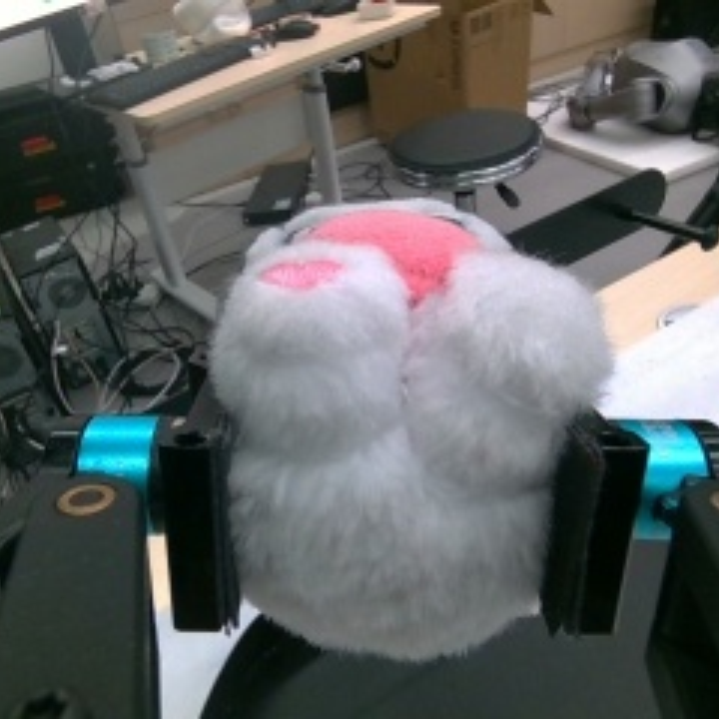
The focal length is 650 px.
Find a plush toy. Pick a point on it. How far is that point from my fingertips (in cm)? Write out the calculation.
Where the fingertips would meet: pixel (367, 402), depth ≈ 11.4 cm
Plush toy: pixel (411, 352), depth ≈ 8.4 cm
Forward = object depth - fingertip depth = 8.4 - 11.4 = -3.0 cm
Right of the fingertips ≈ 0.3 cm
Down from the fingertips ≈ -0.8 cm
Distance = √(forward² + right² + down²) = √((-3.0)² + 0.3² + (-0.8)²) = 3.1 cm
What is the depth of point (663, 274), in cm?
55.9
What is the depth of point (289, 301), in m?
0.081
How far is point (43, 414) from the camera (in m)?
1.409
